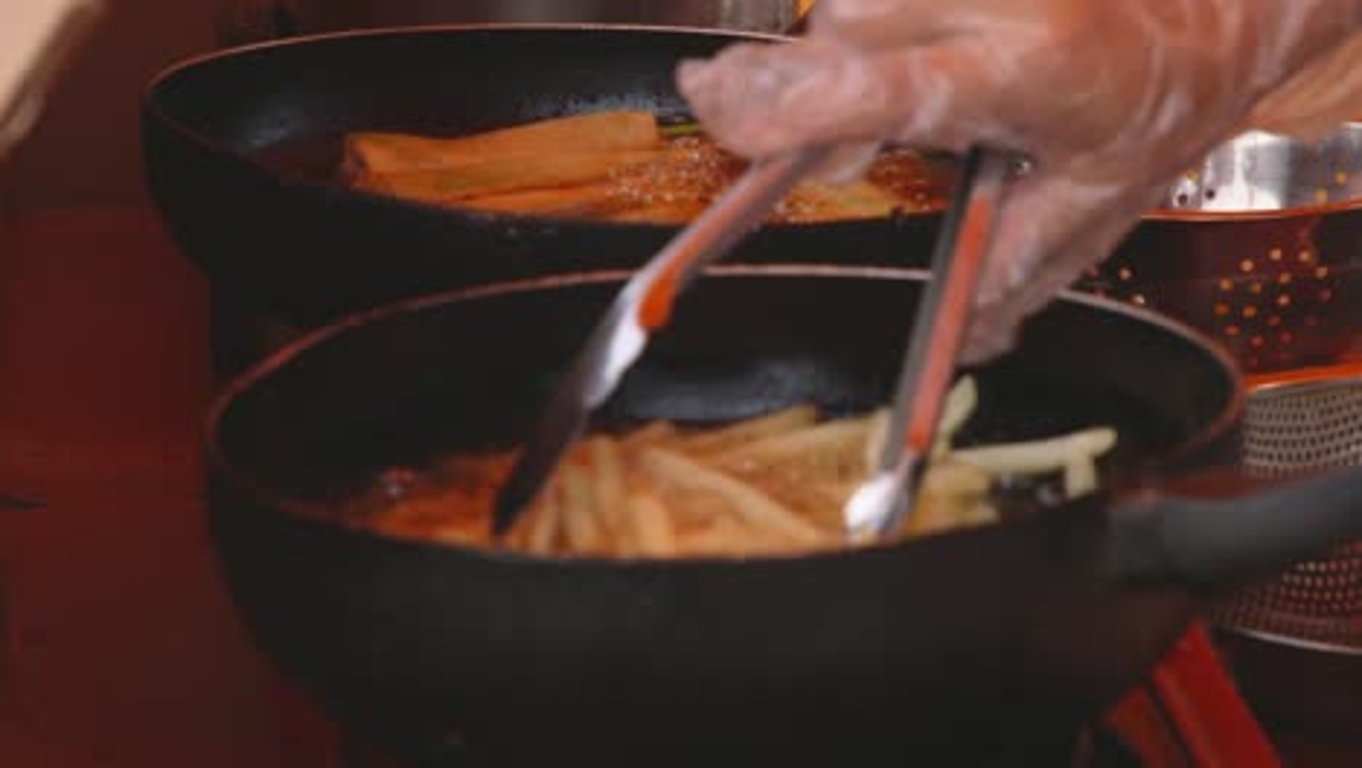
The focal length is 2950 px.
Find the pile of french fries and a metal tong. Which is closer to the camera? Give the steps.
Pile of french fries: at (746, 484), depth ≈ 78.7 cm
Metal tong: at (932, 347), depth ≈ 71.5 cm
Compare the depths: 71.5 < 78.7
Closer to the camera: metal tong
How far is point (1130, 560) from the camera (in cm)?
68.0
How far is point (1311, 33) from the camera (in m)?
0.911
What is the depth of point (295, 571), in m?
0.687
